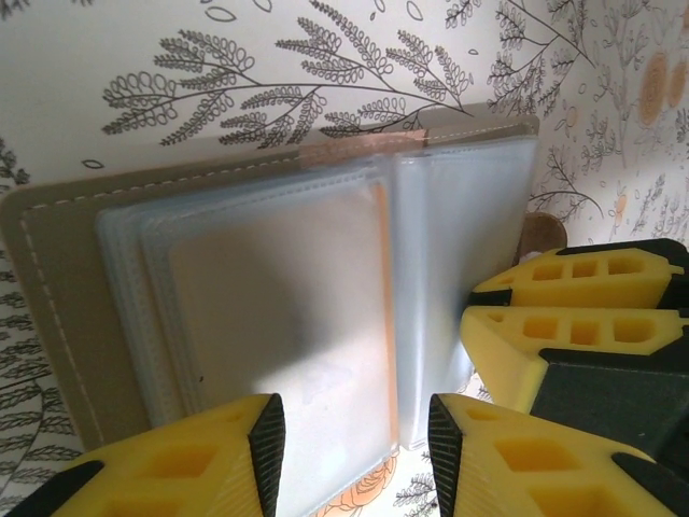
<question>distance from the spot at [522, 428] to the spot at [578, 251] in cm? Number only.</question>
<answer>10.5</answer>
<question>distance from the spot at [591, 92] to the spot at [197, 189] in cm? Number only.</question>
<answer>18.8</answer>
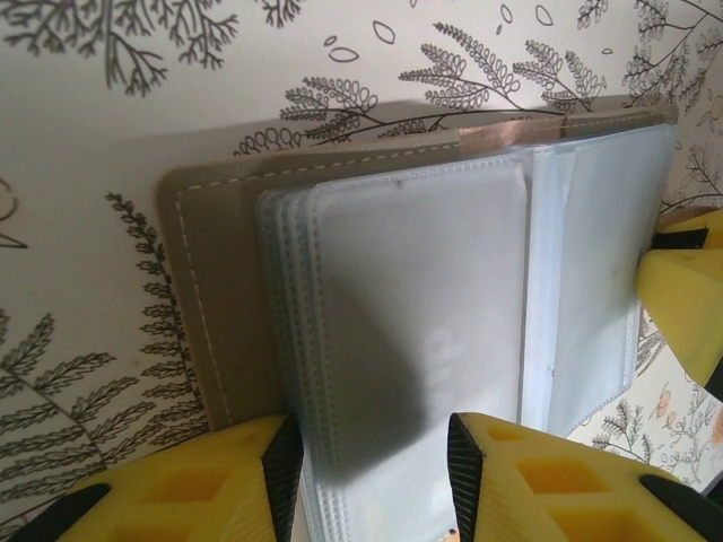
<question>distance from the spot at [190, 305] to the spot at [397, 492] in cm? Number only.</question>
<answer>6.8</answer>
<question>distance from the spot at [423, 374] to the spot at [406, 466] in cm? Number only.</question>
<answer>2.5</answer>
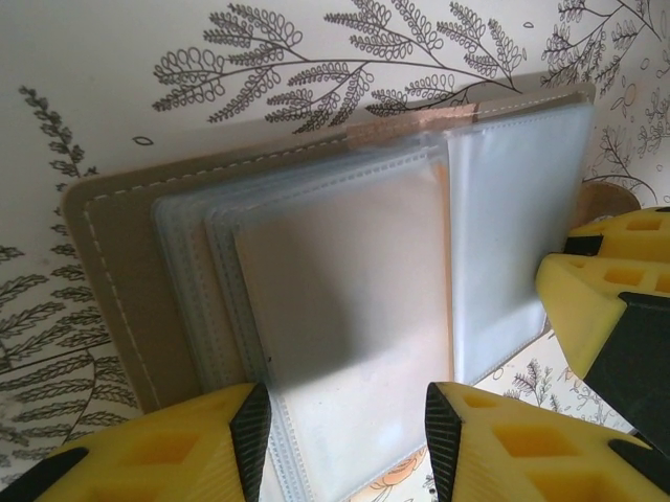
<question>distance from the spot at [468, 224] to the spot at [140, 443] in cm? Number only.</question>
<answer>9.8</answer>
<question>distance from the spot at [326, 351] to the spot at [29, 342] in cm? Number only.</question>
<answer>6.1</answer>
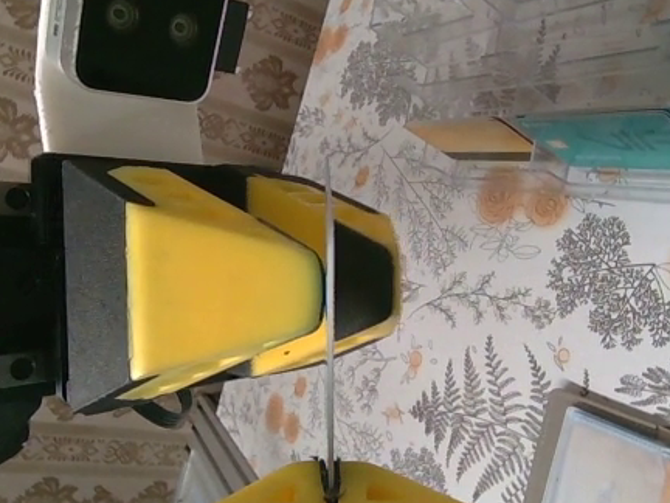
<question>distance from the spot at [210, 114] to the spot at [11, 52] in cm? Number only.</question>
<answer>21.5</answer>
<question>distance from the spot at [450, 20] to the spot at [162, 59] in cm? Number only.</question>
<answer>35.6</answer>
